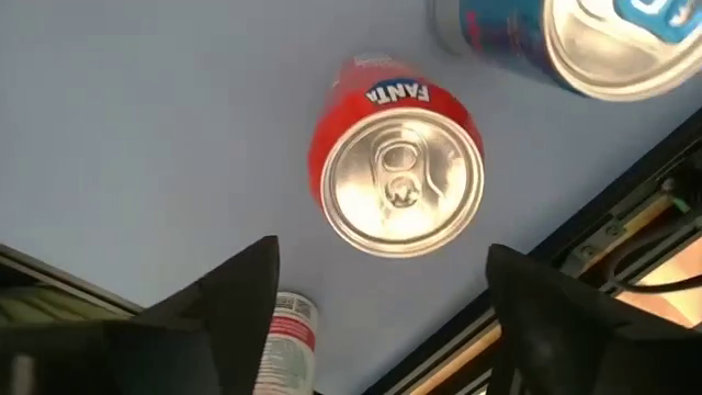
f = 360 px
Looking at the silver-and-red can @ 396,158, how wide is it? 5.8 centimeters
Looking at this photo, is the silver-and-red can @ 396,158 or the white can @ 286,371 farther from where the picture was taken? the white can
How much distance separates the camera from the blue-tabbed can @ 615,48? 8.9 centimeters
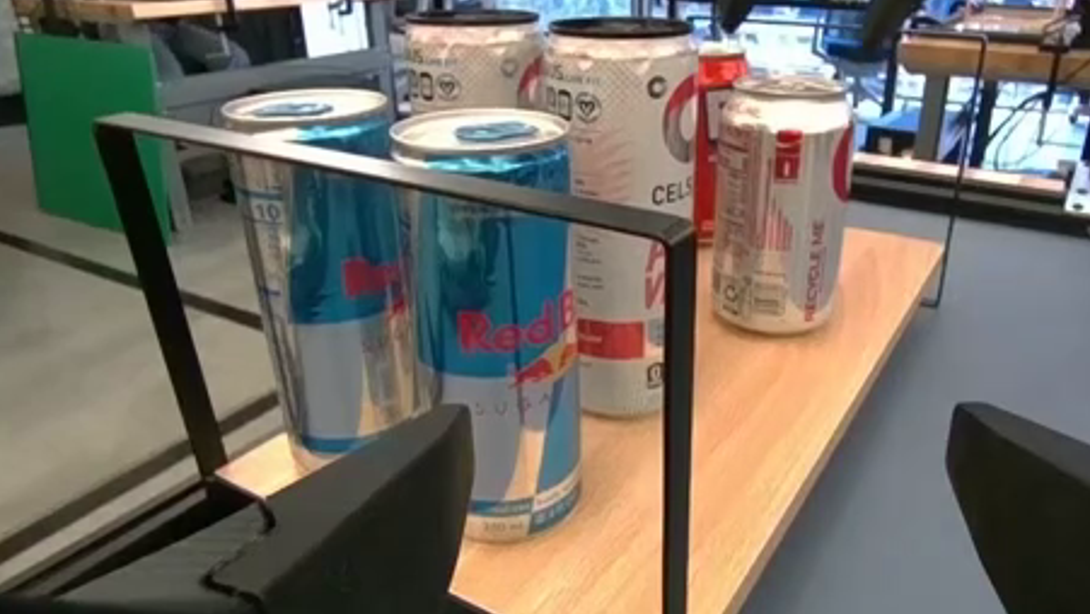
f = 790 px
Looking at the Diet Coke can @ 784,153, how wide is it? 6.1 centimeters
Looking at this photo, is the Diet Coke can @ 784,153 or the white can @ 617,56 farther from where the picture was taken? the Diet Coke can
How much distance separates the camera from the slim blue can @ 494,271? 22.1 centimeters
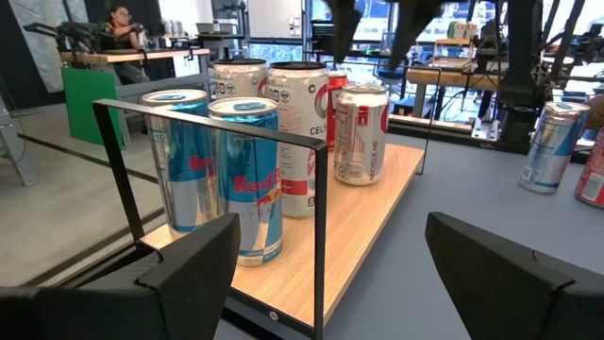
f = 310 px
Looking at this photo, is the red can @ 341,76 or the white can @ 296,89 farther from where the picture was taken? the red can
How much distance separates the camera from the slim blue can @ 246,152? 21.8 centimeters
